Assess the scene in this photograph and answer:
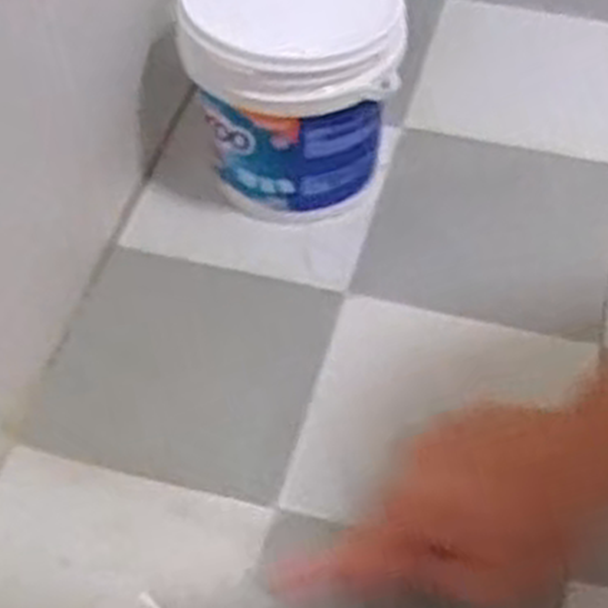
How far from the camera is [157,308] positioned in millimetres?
665

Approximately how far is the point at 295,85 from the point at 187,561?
0.26 meters

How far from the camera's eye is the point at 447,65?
2.653 feet

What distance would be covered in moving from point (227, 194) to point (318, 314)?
11.8 centimetres

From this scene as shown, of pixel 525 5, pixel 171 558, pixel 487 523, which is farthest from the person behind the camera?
pixel 525 5

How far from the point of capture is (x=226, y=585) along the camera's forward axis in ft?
1.76

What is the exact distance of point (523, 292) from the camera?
2.182ft

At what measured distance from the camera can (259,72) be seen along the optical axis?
593mm

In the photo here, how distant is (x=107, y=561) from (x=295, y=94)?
266 mm

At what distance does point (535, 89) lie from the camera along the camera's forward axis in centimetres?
80.8

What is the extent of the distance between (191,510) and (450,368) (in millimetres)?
167

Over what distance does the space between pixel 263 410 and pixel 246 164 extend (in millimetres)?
151

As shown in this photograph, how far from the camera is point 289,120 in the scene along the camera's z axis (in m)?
0.63

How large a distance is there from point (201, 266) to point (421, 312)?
0.14 metres

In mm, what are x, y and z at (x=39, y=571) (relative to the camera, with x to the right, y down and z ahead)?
(-131, 132, 544)

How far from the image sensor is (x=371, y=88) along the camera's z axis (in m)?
0.62

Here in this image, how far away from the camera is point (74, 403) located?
2.035ft

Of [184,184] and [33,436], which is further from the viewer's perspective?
[184,184]

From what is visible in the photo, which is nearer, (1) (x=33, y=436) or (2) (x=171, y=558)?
(2) (x=171, y=558)

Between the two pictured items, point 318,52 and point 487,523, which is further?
point 318,52

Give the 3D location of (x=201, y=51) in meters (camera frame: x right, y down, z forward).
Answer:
(-0.056, -0.139, 0.610)

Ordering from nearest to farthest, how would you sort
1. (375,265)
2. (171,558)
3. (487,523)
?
(487,523) < (171,558) < (375,265)

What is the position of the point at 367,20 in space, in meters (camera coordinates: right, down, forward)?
(0.034, -0.154, 0.604)
